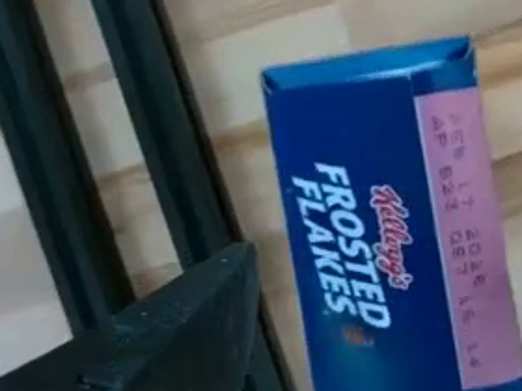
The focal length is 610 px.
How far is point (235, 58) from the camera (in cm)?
24.0
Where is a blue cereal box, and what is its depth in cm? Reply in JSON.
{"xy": [375, 110], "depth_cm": 10.7}
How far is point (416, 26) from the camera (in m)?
0.23
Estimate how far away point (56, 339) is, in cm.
25.9
